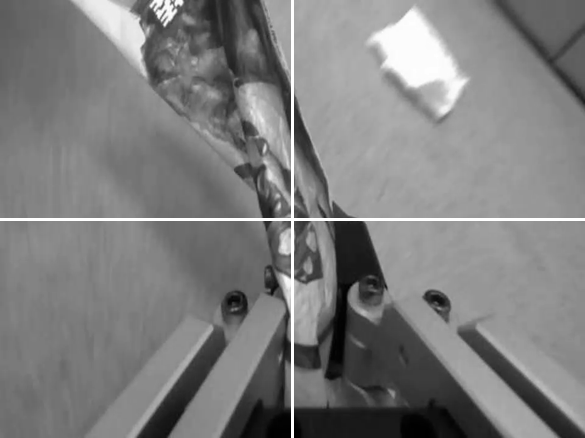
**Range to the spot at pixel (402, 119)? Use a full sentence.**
The camera's distance to the spot at pixel (402, 119) comes out to 26.8 cm.

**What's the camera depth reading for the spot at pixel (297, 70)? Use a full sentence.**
The image puts the spot at pixel (297, 70) at a depth of 23.6 cm.

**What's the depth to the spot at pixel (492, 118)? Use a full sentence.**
Relative to the camera, the spot at pixel (492, 118) sits at a depth of 37.5 cm.

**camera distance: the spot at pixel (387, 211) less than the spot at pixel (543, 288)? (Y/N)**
Y.

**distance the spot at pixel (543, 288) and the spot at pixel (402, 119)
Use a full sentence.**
The straight-line distance between the spot at pixel (543, 288) and the spot at pixel (402, 119) is 15.7 cm.

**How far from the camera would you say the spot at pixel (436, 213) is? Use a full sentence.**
Looking through the camera, the spot at pixel (436, 213) is about 22.4 cm away.

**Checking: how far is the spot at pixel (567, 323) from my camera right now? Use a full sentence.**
The z-distance from the camera to the spot at pixel (567, 323) is 23.3 cm.

